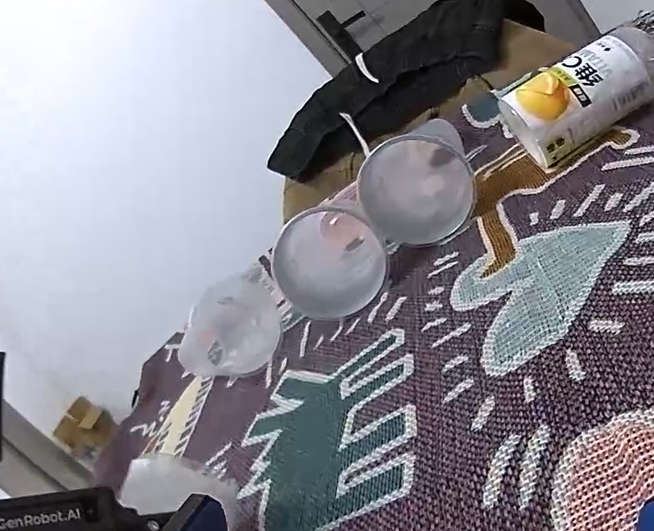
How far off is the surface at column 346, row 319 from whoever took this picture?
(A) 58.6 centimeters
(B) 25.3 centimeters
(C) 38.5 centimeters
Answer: C
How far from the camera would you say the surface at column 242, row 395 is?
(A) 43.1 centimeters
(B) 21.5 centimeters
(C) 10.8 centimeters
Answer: A
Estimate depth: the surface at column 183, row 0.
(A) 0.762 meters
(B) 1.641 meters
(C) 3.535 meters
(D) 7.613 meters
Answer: B
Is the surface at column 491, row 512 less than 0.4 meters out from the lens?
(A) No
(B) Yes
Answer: B
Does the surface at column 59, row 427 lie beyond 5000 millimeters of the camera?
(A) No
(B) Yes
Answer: A
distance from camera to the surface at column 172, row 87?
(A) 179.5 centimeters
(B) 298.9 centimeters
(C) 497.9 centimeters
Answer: A
